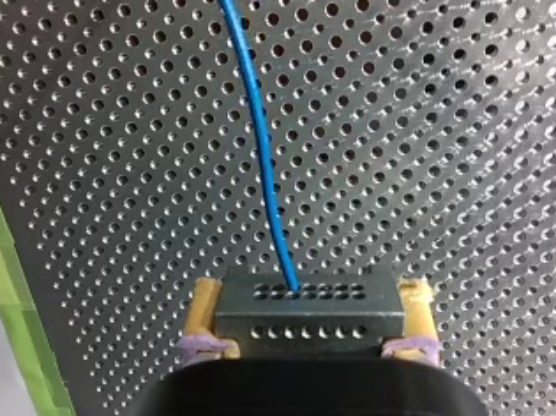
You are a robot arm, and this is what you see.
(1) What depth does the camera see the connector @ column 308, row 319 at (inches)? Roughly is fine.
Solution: About 4 inches.
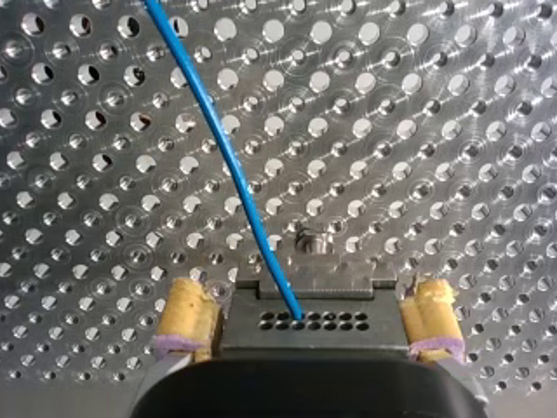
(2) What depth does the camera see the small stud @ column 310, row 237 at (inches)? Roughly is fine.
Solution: About 10 inches.
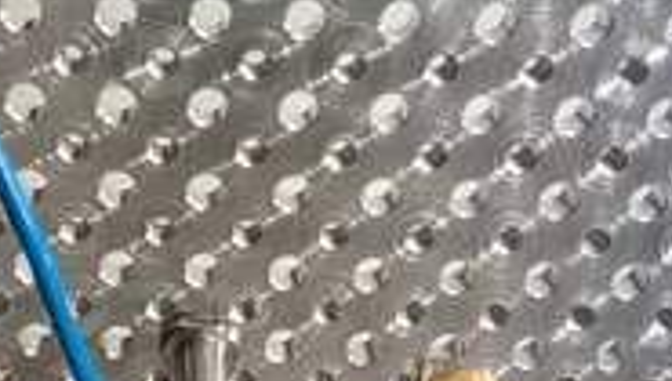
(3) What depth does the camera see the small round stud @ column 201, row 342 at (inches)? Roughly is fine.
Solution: About 10 inches.
